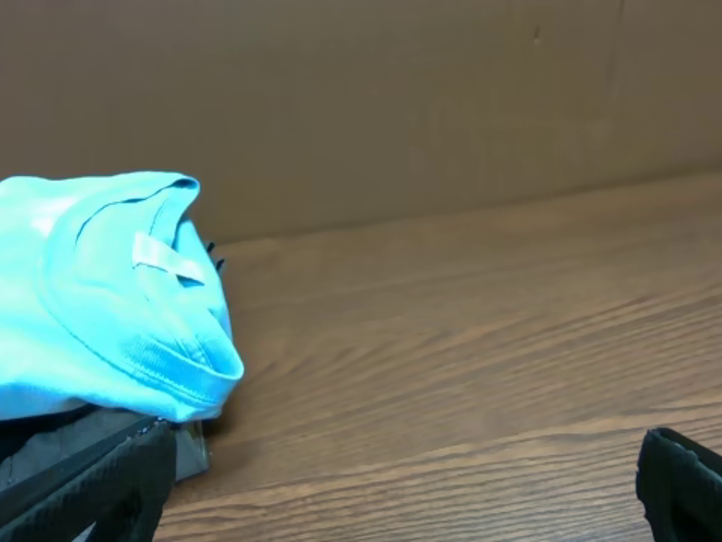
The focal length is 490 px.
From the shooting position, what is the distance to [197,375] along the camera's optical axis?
27.6 centimetres

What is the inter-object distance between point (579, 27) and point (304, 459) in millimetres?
520

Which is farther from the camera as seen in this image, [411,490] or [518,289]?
[518,289]

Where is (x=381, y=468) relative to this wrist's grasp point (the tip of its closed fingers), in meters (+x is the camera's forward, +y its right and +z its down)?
(0.202, 0.004, 0.086)

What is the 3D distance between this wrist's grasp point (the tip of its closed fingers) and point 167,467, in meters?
0.046

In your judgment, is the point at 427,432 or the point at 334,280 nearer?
the point at 427,432

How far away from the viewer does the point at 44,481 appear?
0.072 metres

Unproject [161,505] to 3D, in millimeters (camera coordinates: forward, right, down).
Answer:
(96, -38, 44)

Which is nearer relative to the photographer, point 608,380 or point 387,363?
point 608,380

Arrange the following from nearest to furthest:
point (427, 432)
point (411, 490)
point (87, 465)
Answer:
1. point (87, 465)
2. point (411, 490)
3. point (427, 432)

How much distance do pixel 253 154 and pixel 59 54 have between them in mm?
198

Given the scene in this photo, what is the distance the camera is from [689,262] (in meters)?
0.444

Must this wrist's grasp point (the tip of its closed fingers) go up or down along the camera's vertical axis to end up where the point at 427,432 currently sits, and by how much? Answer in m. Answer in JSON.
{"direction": "down", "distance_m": 0.071}

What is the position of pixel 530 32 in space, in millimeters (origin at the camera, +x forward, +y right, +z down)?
(515, 185, -261)

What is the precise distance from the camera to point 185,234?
0.376m

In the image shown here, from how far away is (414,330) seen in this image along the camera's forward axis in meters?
0.414

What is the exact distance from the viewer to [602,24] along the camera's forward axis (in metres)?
0.518

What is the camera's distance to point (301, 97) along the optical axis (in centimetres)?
53.7

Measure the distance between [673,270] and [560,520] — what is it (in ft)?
0.987

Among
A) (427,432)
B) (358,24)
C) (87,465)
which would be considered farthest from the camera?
(358,24)

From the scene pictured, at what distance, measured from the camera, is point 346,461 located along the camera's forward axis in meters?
0.306

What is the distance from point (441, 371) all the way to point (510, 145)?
13.55 inches

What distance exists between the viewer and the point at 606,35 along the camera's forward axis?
1.722ft

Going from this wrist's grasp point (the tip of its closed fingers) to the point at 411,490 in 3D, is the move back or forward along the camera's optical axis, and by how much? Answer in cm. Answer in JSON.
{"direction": "forward", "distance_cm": 18.5}

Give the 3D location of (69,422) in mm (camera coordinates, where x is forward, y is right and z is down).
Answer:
(280, -156, 82)

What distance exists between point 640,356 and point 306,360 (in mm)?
258

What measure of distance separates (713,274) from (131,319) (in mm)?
474
